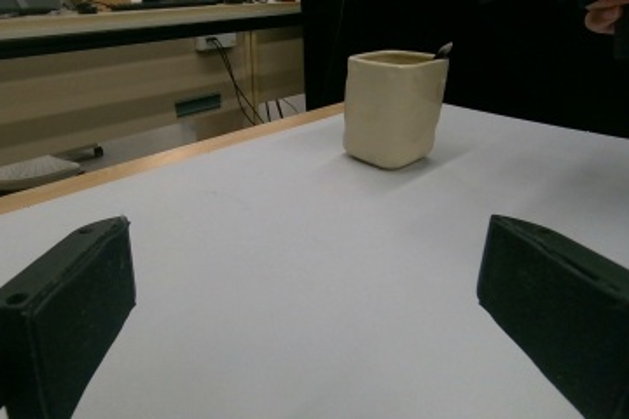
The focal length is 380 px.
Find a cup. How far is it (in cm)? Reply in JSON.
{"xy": [395, 81], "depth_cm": 35.3}
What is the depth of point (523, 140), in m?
0.466
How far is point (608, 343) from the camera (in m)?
0.063
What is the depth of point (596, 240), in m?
0.285
